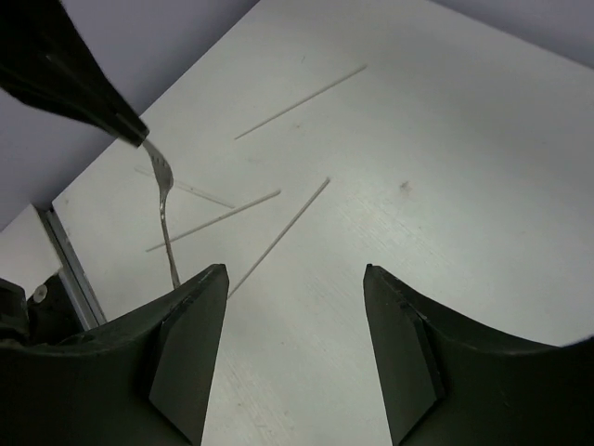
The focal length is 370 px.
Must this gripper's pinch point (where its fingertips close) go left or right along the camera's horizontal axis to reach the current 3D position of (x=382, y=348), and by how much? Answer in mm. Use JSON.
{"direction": "right", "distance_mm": 29}

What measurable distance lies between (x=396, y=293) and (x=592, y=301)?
36.8 centimetres

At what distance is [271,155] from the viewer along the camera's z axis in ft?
1.817

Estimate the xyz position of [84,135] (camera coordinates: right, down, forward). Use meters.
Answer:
(-0.393, -0.162, 0.682)

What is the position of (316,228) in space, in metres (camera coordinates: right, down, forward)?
(0.029, 0.009, 0.486)

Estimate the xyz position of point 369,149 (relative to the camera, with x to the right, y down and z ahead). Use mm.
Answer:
(104, -99, 500)

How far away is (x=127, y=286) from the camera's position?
560 mm

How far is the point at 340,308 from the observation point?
43.8 centimetres

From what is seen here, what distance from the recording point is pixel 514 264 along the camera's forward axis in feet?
1.282

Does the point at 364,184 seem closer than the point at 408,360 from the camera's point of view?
No

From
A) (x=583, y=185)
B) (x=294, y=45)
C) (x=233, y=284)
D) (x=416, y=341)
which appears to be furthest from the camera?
(x=294, y=45)

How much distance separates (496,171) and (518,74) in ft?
0.465

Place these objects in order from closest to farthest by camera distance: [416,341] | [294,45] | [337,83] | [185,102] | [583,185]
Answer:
[416,341]
[583,185]
[337,83]
[294,45]
[185,102]

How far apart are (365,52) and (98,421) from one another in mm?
600

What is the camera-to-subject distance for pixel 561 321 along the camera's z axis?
358 mm

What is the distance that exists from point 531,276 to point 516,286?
1.9 cm

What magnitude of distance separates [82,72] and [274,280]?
34.0cm

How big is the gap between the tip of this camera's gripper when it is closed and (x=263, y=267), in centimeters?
34.9

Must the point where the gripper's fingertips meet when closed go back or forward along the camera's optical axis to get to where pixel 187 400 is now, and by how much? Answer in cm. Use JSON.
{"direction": "back", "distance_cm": 4.8}

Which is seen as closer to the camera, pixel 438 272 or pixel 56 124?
pixel 438 272

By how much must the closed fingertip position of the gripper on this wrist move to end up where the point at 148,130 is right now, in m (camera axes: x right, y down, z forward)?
(-0.090, -0.077, 0.077)

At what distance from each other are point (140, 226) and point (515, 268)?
53.1cm

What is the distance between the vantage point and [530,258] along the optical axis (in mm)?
387

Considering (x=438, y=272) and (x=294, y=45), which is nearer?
(x=438, y=272)

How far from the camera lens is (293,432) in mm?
406

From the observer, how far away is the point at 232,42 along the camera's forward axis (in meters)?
0.680

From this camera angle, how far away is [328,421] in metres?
0.398
